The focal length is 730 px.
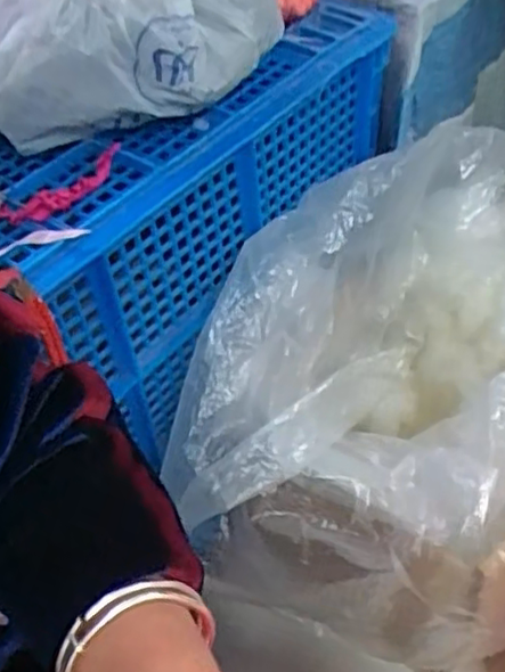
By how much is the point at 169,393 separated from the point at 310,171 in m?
0.250

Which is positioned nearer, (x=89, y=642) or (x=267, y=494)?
(x=89, y=642)

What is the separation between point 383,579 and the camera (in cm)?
58.0

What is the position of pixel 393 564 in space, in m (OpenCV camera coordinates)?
(0.110, 0.178, 0.573)

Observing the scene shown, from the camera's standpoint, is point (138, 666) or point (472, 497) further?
point (472, 497)

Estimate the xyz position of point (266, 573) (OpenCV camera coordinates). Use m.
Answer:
(0.011, 0.201, 0.620)

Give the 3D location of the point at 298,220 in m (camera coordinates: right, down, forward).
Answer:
(0.039, -0.099, 0.627)

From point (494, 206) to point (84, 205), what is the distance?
0.390m

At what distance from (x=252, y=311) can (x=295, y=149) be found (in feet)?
0.530

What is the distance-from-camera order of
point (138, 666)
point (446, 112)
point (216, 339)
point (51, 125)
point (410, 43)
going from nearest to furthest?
point (138, 666)
point (51, 125)
point (216, 339)
point (410, 43)
point (446, 112)

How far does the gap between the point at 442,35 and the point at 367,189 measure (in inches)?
9.79

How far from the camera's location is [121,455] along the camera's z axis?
357 mm

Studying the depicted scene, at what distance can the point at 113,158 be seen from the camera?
0.559 m

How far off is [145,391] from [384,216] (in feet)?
0.875

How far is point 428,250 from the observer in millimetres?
734

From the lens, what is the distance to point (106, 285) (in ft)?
1.750

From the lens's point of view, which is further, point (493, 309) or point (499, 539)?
point (493, 309)

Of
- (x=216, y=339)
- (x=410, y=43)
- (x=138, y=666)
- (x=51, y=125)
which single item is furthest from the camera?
(x=410, y=43)

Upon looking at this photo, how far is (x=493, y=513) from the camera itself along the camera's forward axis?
611 mm

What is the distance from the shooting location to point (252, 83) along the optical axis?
61.2 centimetres

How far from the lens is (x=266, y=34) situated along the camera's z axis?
0.558 m

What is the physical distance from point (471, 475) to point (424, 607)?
0.392 feet

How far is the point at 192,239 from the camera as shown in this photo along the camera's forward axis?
0.597 metres
